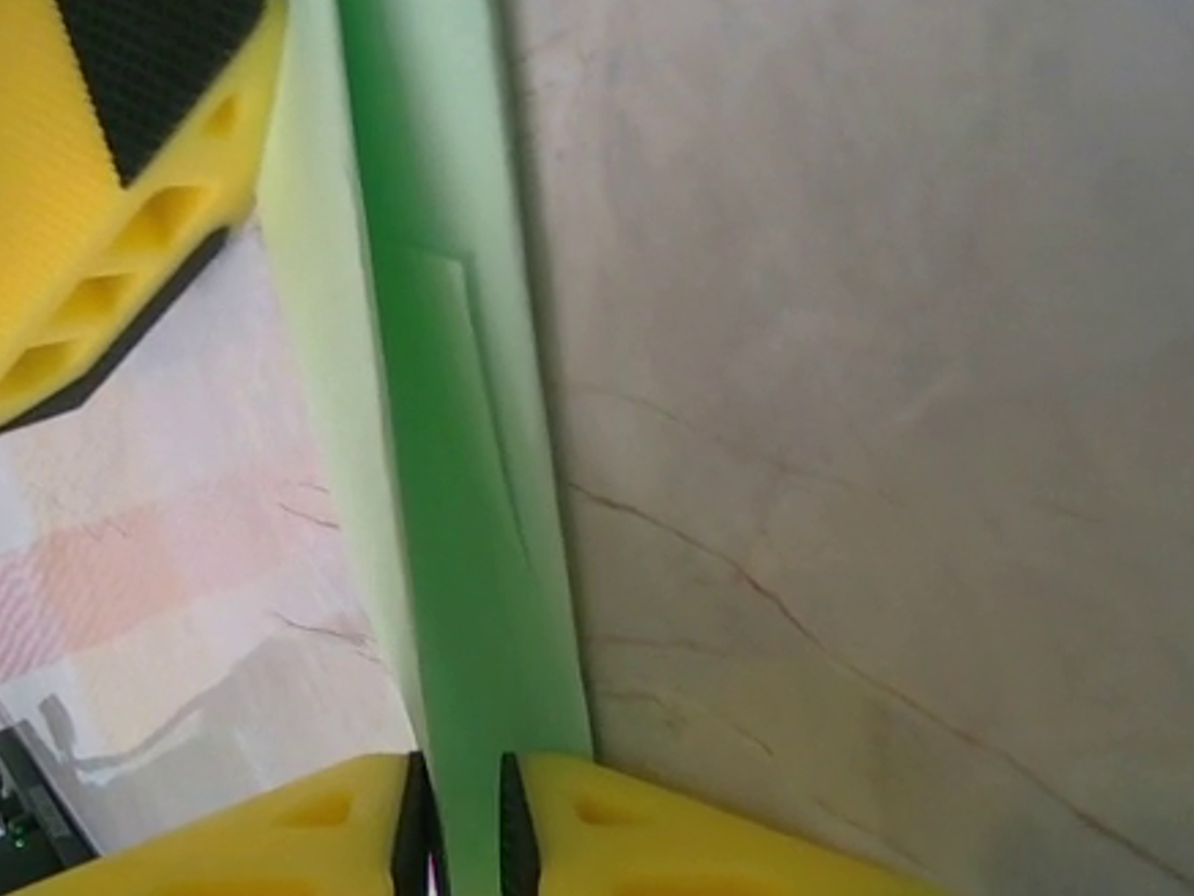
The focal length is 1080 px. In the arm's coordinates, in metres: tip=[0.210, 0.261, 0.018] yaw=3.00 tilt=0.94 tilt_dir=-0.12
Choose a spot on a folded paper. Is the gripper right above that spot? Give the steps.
Folded paper: at (433, 427)
Where the gripper would land: (508, 781)
Gap right in the picture ≈ -0.013 m
Gap up in the picture ≈ 0.029 m
Picture right, in the arm's axes = (cos(yaw), sin(yaw)) = (cos(3.00), sin(3.00)) = (-0.990, 0.141)
Picture up, in the arm's axes = (-sin(yaw), cos(yaw)) = (-0.141, -0.990)
Move = gap right · picture right + gap up · picture up = -0.013 · (-0.990, 0.141) + 0.029 · (-0.141, -0.990) = (0.009, -0.031) m
New position = tip + move = (0.210, 0.261) + (0.009, -0.031) = (0.219, 0.230) m
Distance to move = √(0.009² + (-0.031)²) = 0.032 m
Lined up (within 0.02 m)? 0.032 ≥ 0.02, so no
